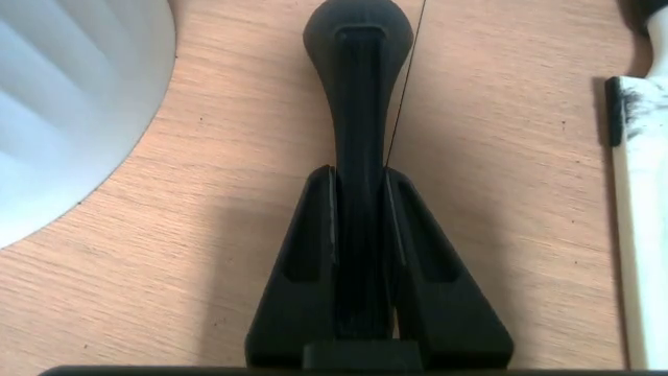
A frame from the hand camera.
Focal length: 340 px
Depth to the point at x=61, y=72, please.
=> ~97 mm
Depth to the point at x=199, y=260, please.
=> ~125 mm
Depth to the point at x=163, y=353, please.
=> ~114 mm
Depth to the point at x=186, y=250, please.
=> ~126 mm
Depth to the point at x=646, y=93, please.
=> ~147 mm
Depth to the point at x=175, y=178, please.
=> ~136 mm
